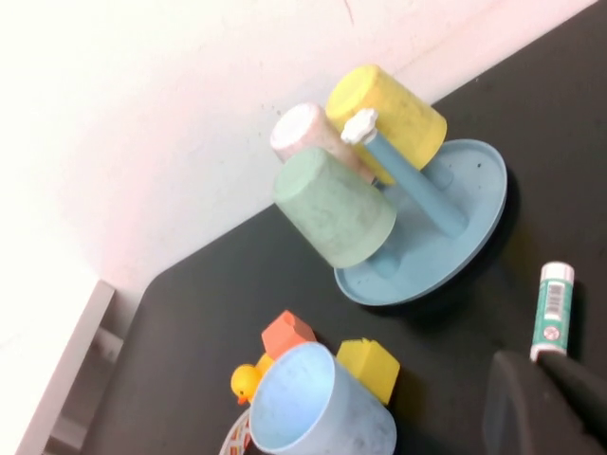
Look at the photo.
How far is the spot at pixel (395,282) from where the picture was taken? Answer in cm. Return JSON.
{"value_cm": 45.3}
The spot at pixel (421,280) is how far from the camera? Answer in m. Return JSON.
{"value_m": 0.434}
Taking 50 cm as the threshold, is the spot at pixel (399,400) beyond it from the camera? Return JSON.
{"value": false}
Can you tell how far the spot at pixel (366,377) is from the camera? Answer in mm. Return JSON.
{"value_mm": 383}
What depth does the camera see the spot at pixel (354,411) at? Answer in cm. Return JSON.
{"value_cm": 33.8}
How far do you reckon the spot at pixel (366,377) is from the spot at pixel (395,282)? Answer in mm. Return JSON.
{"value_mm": 96}
